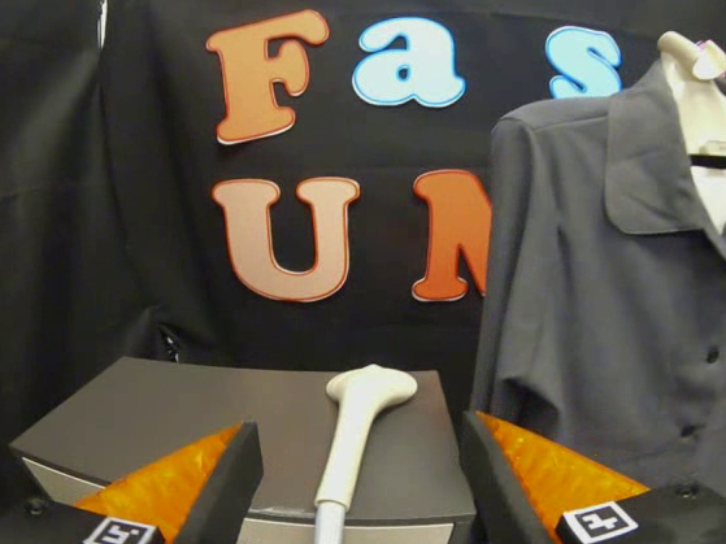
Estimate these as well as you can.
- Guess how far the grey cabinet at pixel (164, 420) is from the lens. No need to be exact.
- The camera is 48 cm from the grey cabinet at pixel (164, 420).
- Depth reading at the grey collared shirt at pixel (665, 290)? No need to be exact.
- 29 cm, roughly.
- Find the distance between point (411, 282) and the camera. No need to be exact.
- Approximately 99 cm.
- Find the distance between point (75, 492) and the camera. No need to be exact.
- It's roughly 33 cm from the lens.
